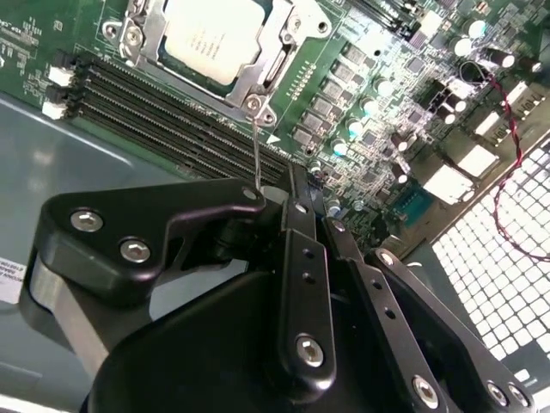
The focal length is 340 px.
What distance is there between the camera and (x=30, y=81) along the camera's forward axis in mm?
191

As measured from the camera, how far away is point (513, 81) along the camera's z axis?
6.86 inches

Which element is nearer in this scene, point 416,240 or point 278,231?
point 278,231

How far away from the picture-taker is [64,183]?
17.1cm

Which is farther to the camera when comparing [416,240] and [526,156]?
[416,240]

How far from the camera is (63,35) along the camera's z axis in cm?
17.8

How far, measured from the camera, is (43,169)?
17.1 cm

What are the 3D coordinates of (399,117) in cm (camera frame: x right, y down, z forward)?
(7.3, -5.1, 19.7)

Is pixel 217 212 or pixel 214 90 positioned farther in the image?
pixel 214 90

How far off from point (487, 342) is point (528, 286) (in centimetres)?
3.0

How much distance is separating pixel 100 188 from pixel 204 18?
10.2cm

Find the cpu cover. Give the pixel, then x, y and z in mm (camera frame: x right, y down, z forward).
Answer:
[257, 81], at (-9, -66, 182)

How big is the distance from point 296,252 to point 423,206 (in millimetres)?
155

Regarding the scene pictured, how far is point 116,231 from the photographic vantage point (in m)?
0.072

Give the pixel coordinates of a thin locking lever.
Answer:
(255, 151)

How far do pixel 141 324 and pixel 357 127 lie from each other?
0.161 meters

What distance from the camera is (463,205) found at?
0.191m

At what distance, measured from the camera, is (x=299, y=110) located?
197mm

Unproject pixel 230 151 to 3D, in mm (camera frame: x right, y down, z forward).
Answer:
(-27, -33, 210)
